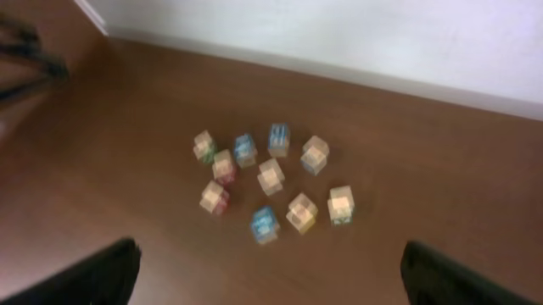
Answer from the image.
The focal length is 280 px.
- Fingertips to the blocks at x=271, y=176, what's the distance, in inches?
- 13.9in.
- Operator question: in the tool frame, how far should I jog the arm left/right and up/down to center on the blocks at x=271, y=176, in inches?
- Right: 0.1in; down: 6.0in.
